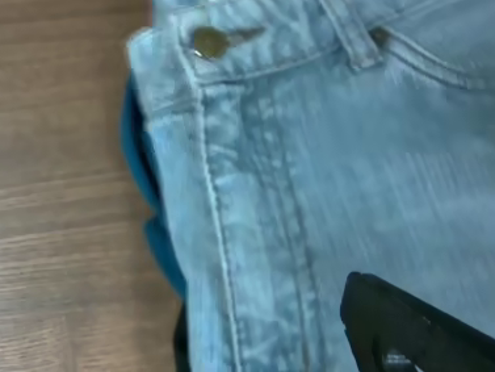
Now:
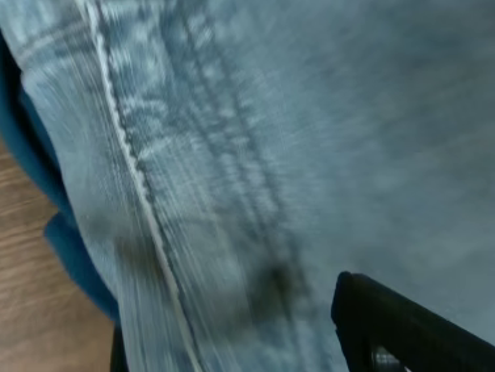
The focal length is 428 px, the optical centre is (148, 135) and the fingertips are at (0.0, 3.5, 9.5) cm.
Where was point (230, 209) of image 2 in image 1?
[269, 223]
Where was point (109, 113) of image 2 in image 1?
[200, 153]
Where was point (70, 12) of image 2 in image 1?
[185, 88]
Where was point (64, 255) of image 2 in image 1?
[154, 246]
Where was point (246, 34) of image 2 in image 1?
[297, 114]
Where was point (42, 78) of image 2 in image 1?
[160, 125]
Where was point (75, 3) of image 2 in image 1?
[189, 83]
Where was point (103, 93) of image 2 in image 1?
[198, 141]
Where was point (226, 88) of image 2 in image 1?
[279, 148]
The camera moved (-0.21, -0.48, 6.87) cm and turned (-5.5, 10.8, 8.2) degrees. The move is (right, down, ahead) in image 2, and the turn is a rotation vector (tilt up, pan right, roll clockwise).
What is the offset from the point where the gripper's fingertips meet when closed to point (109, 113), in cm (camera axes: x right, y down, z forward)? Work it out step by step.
Same point in image 1: (200, 153)
Lens distortion: small
Corrected for the turn = (200, 153) rotated by (5.5, -10.8, -8.2) degrees = (118, 110)
Disparity in x = 118 − 109 = 9 px, too small to triangulate
Depth ≈ 11.4 cm
Right of the camera = (x − centre x) × depth ÷ focal length = (109 − 148) × 11.4 ÷ 428 = -1.0 cm
Down from the camera = (y − centre y) × depth ÷ focal length = (113 − 135) × 11.4 ÷ 428 = -0.6 cm
From the fingertips = (right, down, depth) − fingertips = (-1.0, -0.6, 11.4) − (0.0, 3.5, 9.5) = (-1.0, -4.1, 1.9) cm
Would the fingertips close on that exact spot? no
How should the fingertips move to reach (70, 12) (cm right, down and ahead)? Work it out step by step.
Same point in image 1: (185, 88)
Lens distortion: small
Corrected for the turn = (185, 88) rotated by (5.5, -10.8, -8.2) degrees = (94, 47)
Disparity in y = 47 − 12 = 35 px
Pixels from centre = 47 − 135 = -88 px
Depth = (focal length × move down − pixels from centre × move ahead) ÷ disparity = (428 × (-0.48) − (-88) × 6.87) ÷ 35 = (-205.44 − (-604.56)) ÷ 35 = 399.12 ÷ 35 = 11.4 cm
Right of the camera = (x − centre x) × depth ÷ focal length = (70 − 148) × 11.4 ÷ 428 = -2.1 cm
Down from the camera = (y − centre y) × depth ÷ focal length = (12 − 135) × 11.4 ÷ 428 = -3.3 cm
From the fingertips = (right, down, depth) − fingertips = (-2.1, -3.3, 11.4) − (0.0, 3.5, 9.5) = (-2.1, -6.8, 1.9) cm
Would the fingertips close on that exact spot? no
